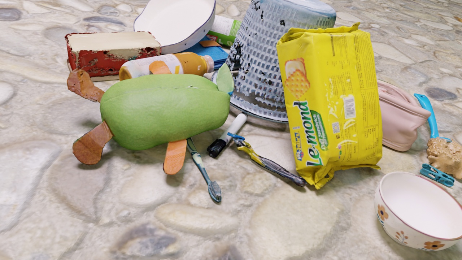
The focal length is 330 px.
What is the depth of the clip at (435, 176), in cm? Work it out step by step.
Edge pixels: (421, 168), (453, 184)
Actual span parallel to the image plane ≈ 6.3 cm
Span in the image = √((453 - 421)² + (184 - 168)²) = 36 px
Depth = focal length × actual span / span in the image = 330 × 6.3 / 36 = 57.8 cm
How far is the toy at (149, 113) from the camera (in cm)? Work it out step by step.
Edge pixels: (67, 85), (233, 81)
Actual span parallel to the image plane ≈ 25.0 cm
Span in the image = √((233 - 67)² + (85 - 81)²) = 166 px
Depth = focal length × actual span / span in the image = 330 × 25.0 / 166 = 49.7 cm
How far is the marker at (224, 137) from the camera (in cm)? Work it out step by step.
Edge pixels: (247, 115), (209, 155)
Actual span parallel to the image plane ≈ 9.3 cm
Span in the image = √((247 - 209)² + (155 - 115)²) = 55 px
Depth = focal length × actual span / span in the image = 330 × 9.3 / 55 = 55.8 cm
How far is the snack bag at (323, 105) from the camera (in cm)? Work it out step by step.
Edge pixels: (294, 27), (318, 189)
Actual span parallel to the image plane ≈ 25.4 cm
Span in the image = √((318 - 294)² + (189 - 27)²) = 164 px
Depth = focal length × actual span / span in the image = 330 × 25.4 / 164 = 51.1 cm
